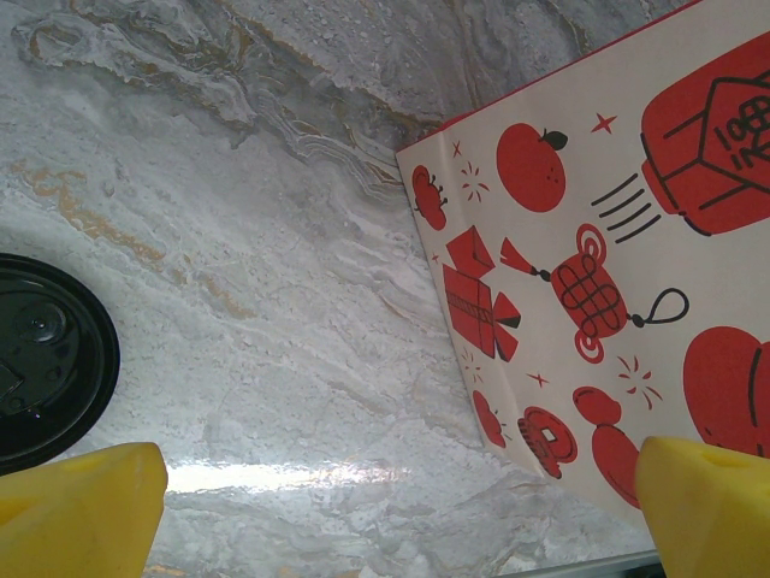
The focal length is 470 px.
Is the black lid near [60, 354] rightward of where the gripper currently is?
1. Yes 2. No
2
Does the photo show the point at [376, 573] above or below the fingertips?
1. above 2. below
2
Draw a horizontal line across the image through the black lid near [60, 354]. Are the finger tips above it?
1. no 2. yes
1
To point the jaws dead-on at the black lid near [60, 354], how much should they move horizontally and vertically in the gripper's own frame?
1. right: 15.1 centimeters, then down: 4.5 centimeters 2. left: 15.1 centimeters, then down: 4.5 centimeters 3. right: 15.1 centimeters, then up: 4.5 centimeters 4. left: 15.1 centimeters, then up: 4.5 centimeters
2
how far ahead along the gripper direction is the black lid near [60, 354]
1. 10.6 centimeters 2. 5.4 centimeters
1
